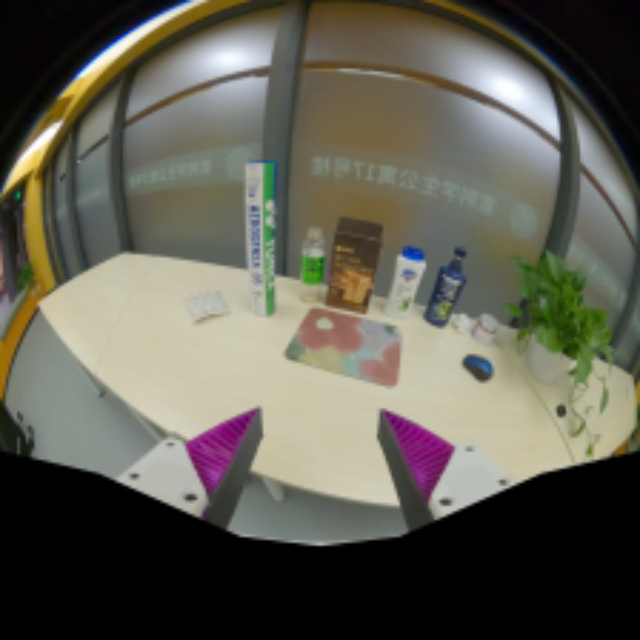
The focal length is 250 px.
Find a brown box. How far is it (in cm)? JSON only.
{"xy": [355, 264], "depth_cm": 60.7}
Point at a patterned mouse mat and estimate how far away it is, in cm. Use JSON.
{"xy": [341, 344], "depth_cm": 58.8}
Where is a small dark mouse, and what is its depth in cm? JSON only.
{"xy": [478, 364], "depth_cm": 51.7}
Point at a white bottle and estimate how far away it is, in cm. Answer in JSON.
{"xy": [410, 278], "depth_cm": 60.7}
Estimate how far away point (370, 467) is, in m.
0.359
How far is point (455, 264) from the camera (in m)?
0.568
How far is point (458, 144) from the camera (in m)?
0.504
